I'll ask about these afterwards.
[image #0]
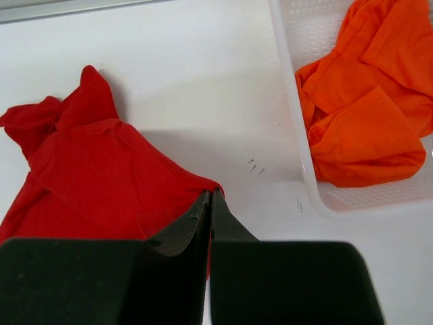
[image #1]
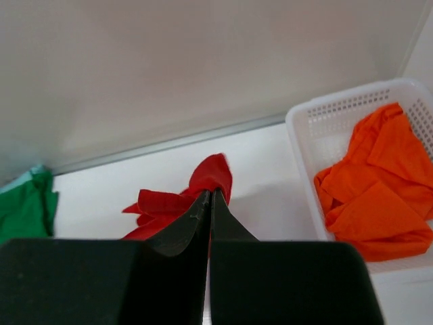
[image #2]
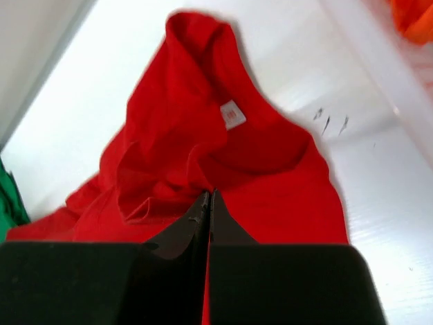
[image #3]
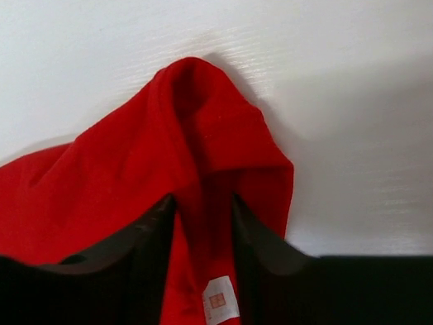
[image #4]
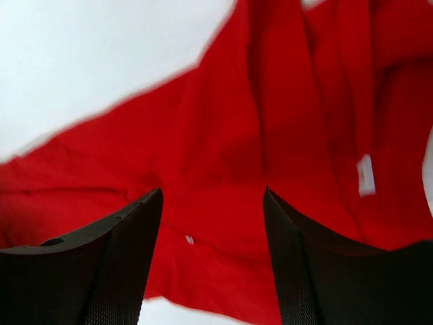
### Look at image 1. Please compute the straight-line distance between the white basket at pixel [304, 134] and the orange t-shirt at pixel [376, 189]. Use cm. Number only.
18.2

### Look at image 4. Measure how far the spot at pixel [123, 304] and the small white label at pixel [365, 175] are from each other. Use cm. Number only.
15.7

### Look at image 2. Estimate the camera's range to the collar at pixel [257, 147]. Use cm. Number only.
25.2

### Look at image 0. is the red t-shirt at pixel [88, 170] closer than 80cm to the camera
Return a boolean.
True

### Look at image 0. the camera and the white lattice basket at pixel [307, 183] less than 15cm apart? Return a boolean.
False

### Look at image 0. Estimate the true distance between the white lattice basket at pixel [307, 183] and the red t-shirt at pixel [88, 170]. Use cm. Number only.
28.2

